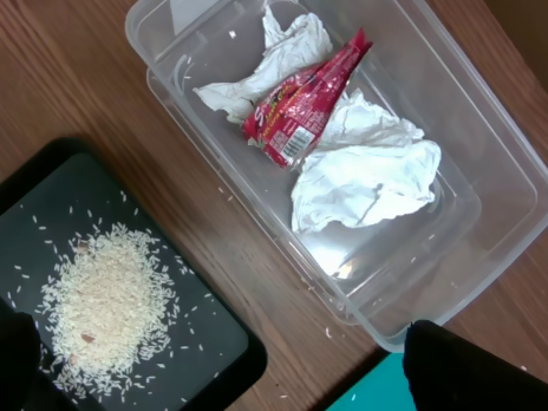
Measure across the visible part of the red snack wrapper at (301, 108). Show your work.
Actual span: about 12.6 cm
Edge pixels: (262, 148), (369, 41)
Apparent span = sqrt((369 - 262)^2 + (148 - 41)^2) = 151 px
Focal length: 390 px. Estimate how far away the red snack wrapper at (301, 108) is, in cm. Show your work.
Depth = focal length * actual span / apparent span = 390 * 12.6 / 151 = 32.5 cm
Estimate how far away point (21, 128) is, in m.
0.349
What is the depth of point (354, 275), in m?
0.383
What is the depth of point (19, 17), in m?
0.347
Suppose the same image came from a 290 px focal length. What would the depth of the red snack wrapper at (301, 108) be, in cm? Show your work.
Depth = focal length * actual span / apparent span = 290 * 12.6 / 151 = 24.2 cm
